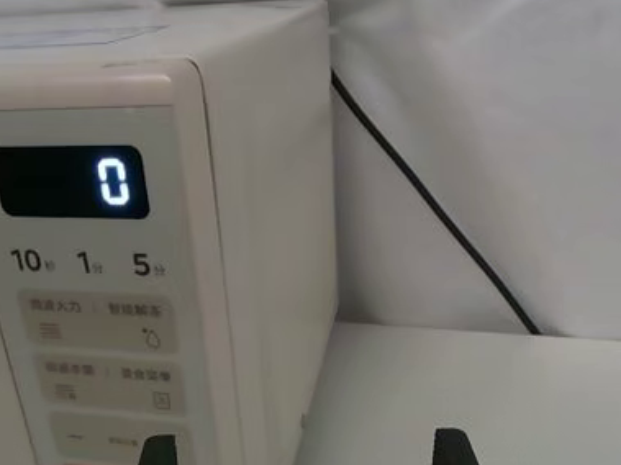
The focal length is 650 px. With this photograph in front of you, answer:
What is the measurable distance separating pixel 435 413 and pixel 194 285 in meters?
0.271

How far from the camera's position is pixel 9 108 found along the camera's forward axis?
7.56 inches

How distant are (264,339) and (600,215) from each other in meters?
0.290

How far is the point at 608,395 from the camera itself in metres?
0.438

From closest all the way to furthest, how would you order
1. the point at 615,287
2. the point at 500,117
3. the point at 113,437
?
the point at 113,437 < the point at 500,117 < the point at 615,287

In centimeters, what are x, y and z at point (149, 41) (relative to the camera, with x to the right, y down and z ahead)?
(-5.9, -7.0, 23.5)

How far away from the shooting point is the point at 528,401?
436mm

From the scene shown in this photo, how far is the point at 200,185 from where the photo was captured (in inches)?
7.87

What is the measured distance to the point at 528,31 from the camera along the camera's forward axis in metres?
0.417

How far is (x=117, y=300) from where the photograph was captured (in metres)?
0.214

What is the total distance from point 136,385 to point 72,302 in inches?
1.49

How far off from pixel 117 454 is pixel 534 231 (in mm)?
343

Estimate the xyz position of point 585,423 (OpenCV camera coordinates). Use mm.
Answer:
(173, 120, 413)

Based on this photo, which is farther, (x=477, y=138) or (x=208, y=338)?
(x=477, y=138)

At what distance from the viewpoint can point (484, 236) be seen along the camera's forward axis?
0.488 metres

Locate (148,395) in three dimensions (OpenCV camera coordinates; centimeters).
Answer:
(-5.8, 5.9, 22.8)

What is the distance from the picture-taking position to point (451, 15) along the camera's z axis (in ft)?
1.386

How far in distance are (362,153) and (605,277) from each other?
0.198m

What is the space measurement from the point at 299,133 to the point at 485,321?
10.28 inches

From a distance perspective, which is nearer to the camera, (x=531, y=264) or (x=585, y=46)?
(x=585, y=46)

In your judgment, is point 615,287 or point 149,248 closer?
point 149,248

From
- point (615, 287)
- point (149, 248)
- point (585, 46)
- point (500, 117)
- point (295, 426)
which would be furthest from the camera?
point (615, 287)

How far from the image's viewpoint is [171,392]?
22.6 centimetres
